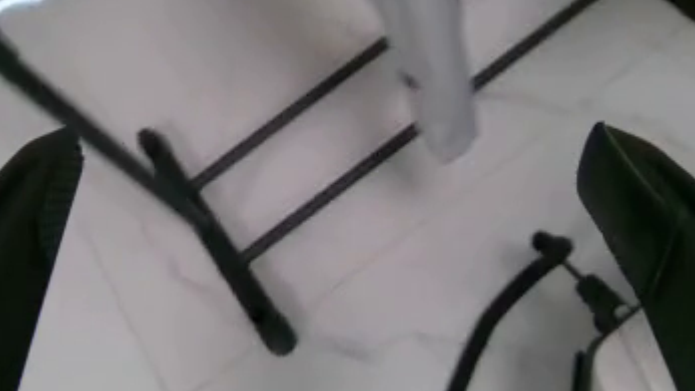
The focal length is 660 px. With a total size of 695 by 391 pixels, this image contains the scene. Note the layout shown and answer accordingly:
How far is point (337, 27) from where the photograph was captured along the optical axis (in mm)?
1025

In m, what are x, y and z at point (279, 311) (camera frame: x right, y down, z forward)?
(-0.092, 0.152, 0.858)

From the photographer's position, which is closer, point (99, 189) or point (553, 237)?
point (553, 237)

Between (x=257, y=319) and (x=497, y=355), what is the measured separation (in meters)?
0.299

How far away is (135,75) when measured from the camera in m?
1.066

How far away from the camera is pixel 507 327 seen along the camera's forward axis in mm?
818

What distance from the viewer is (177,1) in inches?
43.76

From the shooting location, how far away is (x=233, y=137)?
3.248 feet

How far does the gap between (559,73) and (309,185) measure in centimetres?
38.1

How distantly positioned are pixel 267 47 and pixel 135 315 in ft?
1.531

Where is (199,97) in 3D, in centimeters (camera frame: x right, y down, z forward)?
(-24.1, -15.9, 102.6)

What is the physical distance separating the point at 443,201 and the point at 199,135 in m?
0.390

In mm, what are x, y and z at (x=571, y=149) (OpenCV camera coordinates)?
(289, -62, 880)

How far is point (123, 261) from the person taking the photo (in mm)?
944

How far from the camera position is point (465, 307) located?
0.836 metres

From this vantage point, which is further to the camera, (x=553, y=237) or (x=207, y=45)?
(x=207, y=45)

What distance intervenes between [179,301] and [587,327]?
528 mm

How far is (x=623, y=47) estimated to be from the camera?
3.021 feet

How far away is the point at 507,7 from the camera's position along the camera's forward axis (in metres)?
0.972

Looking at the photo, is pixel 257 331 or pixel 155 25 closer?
pixel 257 331

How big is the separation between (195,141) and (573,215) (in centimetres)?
55.2
